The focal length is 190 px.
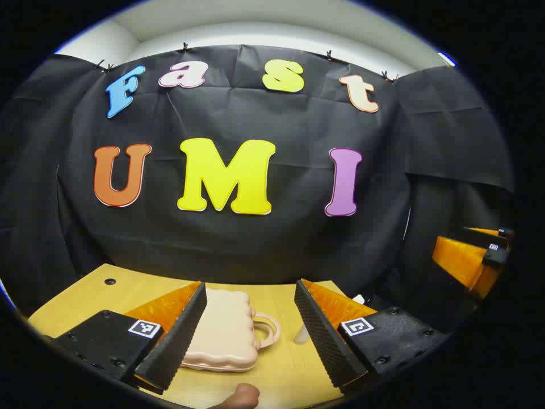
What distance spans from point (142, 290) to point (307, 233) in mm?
658

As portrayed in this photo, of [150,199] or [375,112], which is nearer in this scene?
[150,199]

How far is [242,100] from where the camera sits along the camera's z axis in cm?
56.6

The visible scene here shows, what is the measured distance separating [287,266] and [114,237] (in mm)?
717

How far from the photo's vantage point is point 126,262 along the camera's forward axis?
52.9 centimetres

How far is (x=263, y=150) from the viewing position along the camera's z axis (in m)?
0.59

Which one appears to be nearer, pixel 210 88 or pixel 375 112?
pixel 210 88

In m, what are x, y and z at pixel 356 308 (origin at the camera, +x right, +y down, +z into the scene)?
(0.054, 0.072, 0.085)

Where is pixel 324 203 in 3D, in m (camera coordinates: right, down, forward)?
(0.190, -0.004, 0.638)

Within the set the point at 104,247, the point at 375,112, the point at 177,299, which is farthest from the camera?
the point at 375,112

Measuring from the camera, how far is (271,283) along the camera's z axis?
25.86 inches

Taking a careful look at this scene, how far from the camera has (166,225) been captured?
55.1 centimetres

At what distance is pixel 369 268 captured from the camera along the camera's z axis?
68.6 cm

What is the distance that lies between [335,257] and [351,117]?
67.8 centimetres

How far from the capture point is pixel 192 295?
103 mm

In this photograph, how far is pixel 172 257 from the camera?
1.861ft

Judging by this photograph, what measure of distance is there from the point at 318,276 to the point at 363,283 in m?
0.25

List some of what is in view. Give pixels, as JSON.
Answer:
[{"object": "small beige suitcase", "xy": [223, 332]}, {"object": "wooden table", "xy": [283, 372]}]
